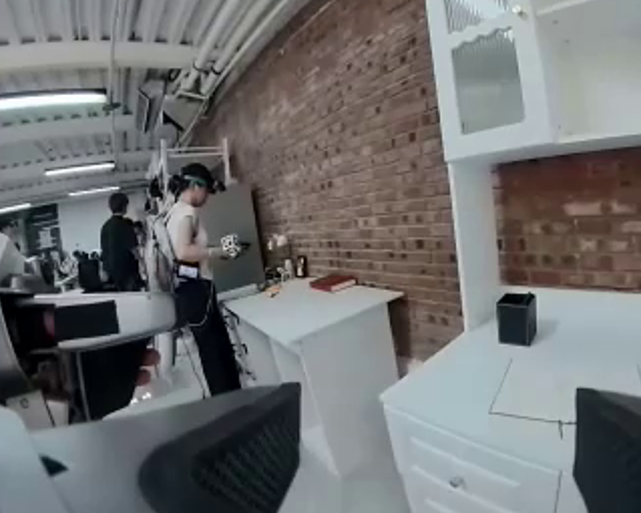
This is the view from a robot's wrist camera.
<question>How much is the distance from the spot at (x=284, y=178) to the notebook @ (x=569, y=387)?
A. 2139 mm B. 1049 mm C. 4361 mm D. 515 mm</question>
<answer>A.</answer>
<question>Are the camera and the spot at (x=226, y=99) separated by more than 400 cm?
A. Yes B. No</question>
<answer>B.</answer>
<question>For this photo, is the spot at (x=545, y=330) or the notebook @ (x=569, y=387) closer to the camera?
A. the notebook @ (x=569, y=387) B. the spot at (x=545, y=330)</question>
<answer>A.</answer>
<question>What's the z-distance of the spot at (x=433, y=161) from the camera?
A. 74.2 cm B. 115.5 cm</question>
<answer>B.</answer>
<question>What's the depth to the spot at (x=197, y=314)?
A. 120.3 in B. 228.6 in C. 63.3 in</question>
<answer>C.</answer>
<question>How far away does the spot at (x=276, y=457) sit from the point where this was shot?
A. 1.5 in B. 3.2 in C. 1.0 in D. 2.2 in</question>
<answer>B.</answer>
